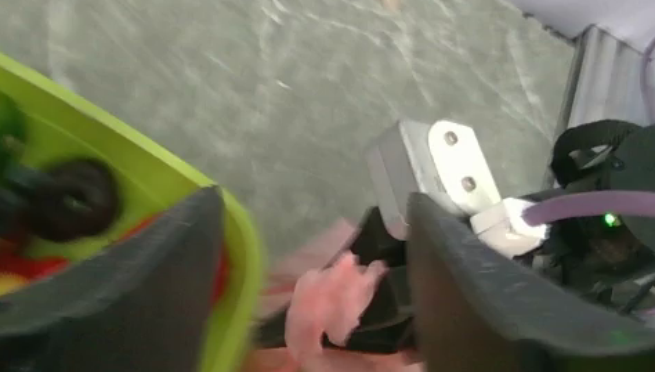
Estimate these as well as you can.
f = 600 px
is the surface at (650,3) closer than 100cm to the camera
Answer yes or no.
yes

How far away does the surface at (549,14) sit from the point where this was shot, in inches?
28.6in

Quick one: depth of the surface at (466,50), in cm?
63.9cm

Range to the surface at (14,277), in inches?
13.9in

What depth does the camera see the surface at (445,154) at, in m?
0.218m

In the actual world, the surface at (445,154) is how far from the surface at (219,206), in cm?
10.7cm

